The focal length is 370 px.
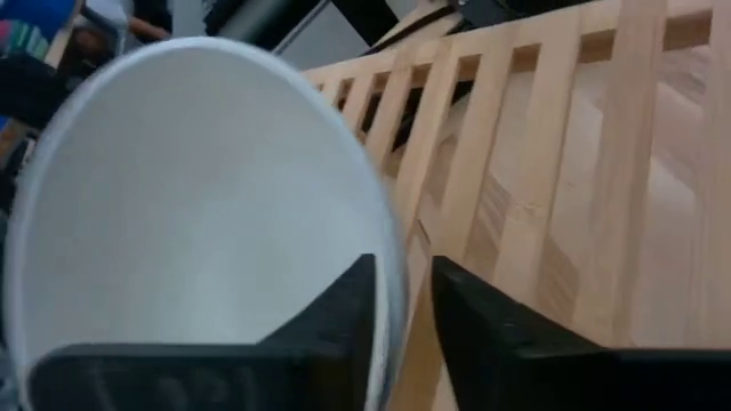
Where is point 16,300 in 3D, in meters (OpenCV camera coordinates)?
(-0.115, 0.030, 0.120)

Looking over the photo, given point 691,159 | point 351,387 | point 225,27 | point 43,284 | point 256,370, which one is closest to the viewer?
point 256,370

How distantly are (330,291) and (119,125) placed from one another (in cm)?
9.8

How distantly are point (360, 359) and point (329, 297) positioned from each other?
0.045 ft

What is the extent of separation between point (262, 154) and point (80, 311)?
8.5 cm

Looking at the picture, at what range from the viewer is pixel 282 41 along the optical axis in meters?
0.656

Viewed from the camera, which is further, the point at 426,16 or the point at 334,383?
the point at 426,16

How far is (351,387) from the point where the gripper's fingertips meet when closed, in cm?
5.0

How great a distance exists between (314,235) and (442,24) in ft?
1.274

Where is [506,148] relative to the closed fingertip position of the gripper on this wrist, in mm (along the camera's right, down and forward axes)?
(114, -73, 229)

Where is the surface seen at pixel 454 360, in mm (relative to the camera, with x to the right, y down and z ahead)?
(19, 35, 85)

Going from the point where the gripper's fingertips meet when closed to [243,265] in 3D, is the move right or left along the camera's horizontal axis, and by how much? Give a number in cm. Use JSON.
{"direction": "left", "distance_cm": 5.6}

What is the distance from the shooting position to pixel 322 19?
68.2 cm

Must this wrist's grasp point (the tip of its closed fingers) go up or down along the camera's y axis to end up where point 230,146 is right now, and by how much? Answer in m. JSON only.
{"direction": "up", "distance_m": 0.039}

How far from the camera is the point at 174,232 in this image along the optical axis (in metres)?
0.135

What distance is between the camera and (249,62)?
0.104 metres

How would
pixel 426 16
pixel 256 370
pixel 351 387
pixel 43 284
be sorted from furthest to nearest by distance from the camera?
pixel 426 16
pixel 43 284
pixel 351 387
pixel 256 370

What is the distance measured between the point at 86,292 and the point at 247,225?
6.0cm

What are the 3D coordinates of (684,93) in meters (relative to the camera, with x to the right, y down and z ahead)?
(0.232, -0.085, 0.270)

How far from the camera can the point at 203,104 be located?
118mm

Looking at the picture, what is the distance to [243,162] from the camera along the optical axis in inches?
4.90

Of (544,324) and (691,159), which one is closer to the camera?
(544,324)

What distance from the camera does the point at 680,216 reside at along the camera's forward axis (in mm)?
246

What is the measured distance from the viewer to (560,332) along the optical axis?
6.3 cm

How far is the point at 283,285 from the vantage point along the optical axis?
0.126m

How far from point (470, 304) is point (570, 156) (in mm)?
281
